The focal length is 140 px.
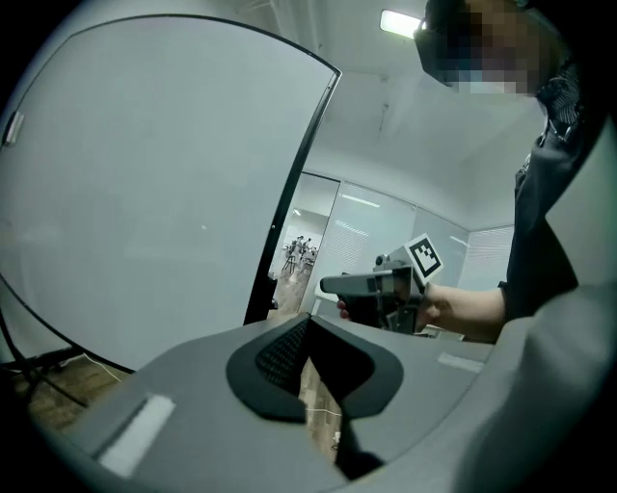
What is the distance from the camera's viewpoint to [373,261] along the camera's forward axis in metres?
2.066

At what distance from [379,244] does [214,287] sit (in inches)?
86.84

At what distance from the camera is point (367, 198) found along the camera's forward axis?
2110mm

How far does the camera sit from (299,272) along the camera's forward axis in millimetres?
2585

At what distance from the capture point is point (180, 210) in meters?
0.194

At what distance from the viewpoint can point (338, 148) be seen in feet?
7.165

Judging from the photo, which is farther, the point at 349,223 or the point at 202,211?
the point at 349,223

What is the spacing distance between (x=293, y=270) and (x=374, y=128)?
2982 mm

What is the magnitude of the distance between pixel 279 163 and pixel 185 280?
0.280m

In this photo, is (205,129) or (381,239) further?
(381,239)

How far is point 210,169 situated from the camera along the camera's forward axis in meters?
0.206

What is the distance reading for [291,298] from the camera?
2.602m

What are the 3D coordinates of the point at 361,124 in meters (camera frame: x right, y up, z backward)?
(0.929, 2.162, -2.102)

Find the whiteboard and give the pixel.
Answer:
(145, 173)

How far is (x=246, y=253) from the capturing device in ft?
0.844

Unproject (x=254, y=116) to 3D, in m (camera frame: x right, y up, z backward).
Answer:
(-0.107, 0.246, -0.217)

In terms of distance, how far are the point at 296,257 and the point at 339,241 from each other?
86.0 centimetres
